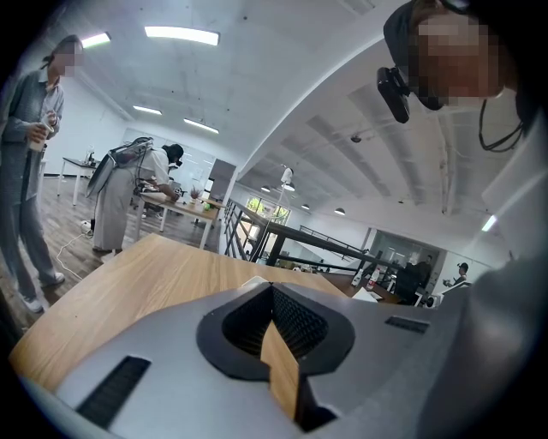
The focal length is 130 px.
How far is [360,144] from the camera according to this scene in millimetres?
2766

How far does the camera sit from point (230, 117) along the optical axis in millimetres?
3558

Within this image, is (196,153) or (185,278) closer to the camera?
(185,278)

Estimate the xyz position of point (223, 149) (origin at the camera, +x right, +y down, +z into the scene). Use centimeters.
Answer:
(-190.0, -272.9, 445.7)

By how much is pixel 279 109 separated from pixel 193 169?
350.5cm

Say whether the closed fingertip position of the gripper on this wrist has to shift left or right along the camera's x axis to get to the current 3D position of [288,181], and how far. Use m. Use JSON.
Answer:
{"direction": "right", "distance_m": 0.111}

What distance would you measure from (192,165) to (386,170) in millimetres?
6553

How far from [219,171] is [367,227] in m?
6.473

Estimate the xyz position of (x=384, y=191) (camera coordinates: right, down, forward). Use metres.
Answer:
(4.494, -1.153, 4.195)

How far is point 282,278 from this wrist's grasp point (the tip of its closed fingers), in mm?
655

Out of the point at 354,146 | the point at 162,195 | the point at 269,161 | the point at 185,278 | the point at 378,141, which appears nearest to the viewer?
the point at 185,278

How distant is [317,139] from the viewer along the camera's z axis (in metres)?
3.337

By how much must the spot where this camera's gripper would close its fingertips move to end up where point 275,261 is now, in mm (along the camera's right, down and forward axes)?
(15, 268, 880)

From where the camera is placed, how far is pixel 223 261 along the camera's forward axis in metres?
0.631

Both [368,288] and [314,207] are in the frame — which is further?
[314,207]

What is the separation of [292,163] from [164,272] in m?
5.511

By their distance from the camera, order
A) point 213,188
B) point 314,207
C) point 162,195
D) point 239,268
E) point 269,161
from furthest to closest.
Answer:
point 314,207, point 269,161, point 213,188, point 162,195, point 239,268

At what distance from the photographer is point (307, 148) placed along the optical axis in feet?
12.799

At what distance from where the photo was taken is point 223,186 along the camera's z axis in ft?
15.961

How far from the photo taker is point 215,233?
3.218 m

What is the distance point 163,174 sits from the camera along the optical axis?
102.5cm

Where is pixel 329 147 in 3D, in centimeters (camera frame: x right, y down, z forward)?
(169.8, -218.7, 338.0)

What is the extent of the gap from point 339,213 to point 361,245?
1739 millimetres

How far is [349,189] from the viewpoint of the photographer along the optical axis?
5186 mm

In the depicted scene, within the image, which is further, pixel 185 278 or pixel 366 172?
pixel 366 172

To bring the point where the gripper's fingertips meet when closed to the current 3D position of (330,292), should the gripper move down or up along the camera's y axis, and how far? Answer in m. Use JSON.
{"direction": "down", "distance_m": 0.397}

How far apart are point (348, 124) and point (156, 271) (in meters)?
3.845
